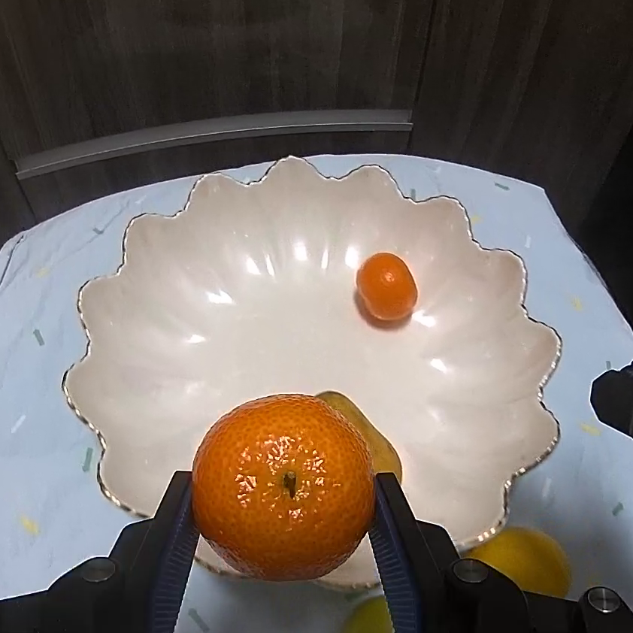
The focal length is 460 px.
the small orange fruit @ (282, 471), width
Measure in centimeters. around 4.2 centimeters
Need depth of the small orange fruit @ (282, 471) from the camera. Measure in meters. around 0.098 meters
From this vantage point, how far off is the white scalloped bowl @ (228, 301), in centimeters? around 32.6 centimeters
